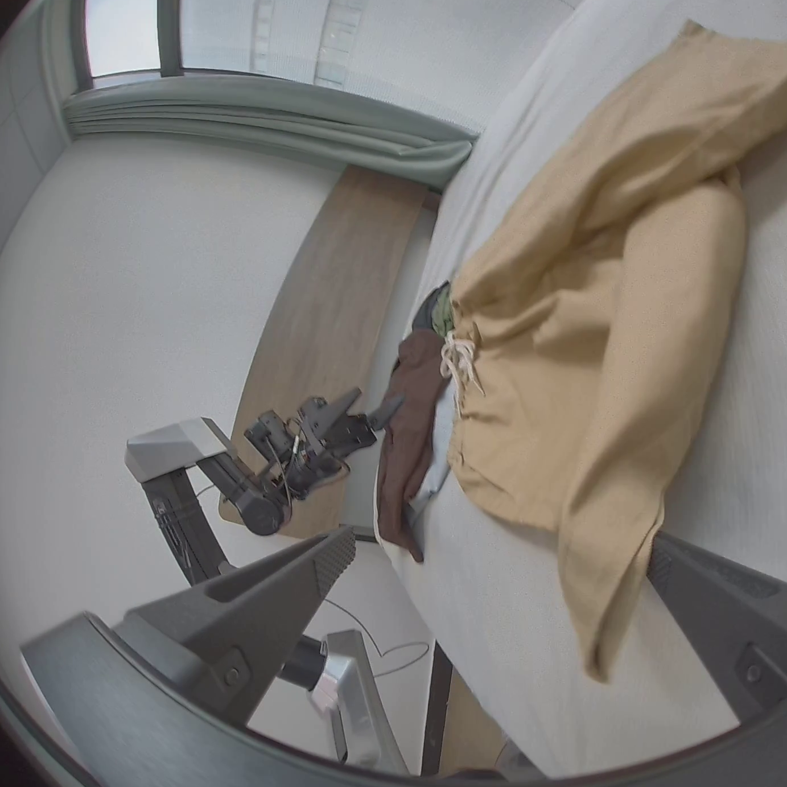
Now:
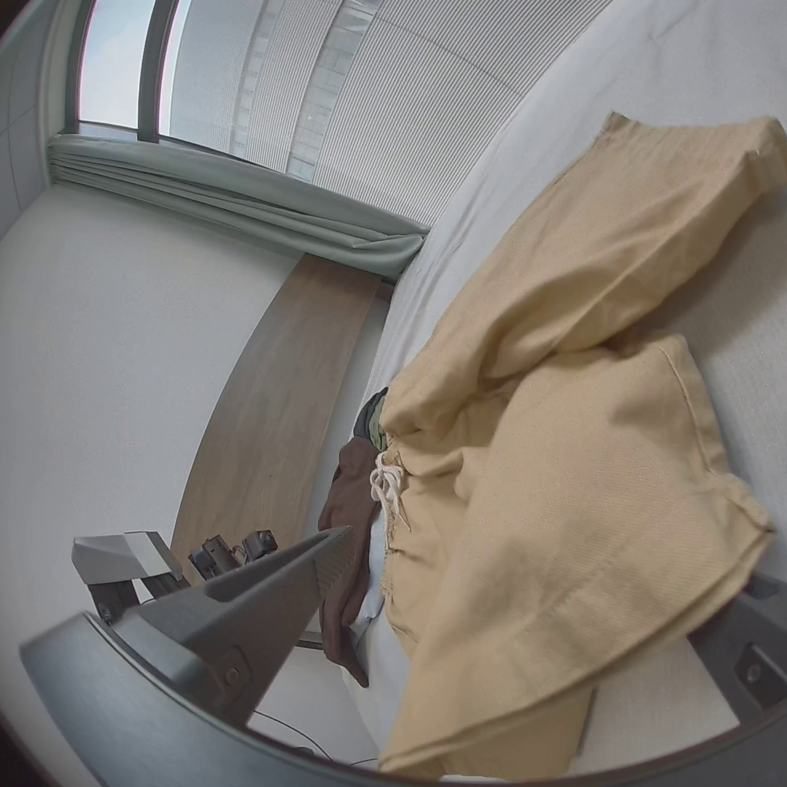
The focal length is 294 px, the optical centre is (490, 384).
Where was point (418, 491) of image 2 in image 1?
[493, 356]
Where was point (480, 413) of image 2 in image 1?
[566, 271]
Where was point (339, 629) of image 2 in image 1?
[400, 503]
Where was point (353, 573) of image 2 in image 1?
[417, 452]
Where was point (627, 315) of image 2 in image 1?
[718, 162]
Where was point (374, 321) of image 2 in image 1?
[421, 230]
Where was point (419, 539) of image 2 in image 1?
[495, 399]
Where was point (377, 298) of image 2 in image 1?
[424, 208]
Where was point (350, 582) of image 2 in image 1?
[413, 459]
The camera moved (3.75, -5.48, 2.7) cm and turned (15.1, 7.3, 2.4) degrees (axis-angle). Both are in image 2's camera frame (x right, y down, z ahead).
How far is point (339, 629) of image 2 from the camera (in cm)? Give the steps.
Same point in image 1: (400, 503)
Lens distortion: too large to triangulate
Depth by eye ≈ 31.5 cm
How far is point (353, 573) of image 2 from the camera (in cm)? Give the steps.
Same point in image 1: (417, 452)
Lens distortion: too large to triangulate
Depth by eye ≈ 34.9 cm
